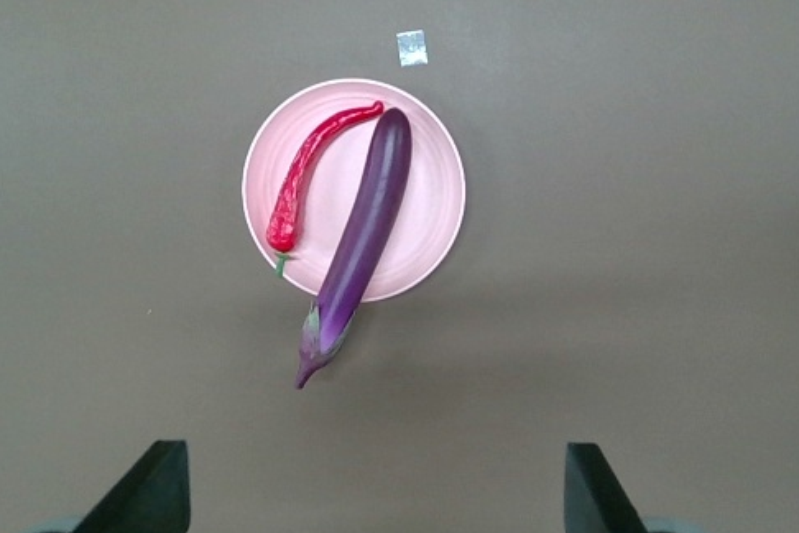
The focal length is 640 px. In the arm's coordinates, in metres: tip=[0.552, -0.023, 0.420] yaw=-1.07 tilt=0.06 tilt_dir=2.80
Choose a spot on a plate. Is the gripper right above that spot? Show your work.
Plate: at (431, 199)
Where the gripper would land: (427, 227)
Error right in the image: about 0.004 m
Error up in the image: about 0.024 m
Image right, in the arm's axes = (cos(yaw), sin(yaw)) = (cos(-1.07), sin(-1.07)) = (0.480, -0.877)
Image up, in the arm's axes = (-sin(yaw), cos(yaw)) = (0.877, 0.480)
Move = error right * image right + error up * image up = 0.004 * (0.480, -0.877) + 0.024 * (0.877, 0.480) = (0.023, 0.008) m
New position = tip + move = (0.552, -0.023) + (0.023, 0.008) = (0.575, -0.015) m
Length of the move = sqrt(0.023^2 + 0.008^2) = 0.024 m
Lined up (within 0.02 m)? 0.024 >= 0.02, so no
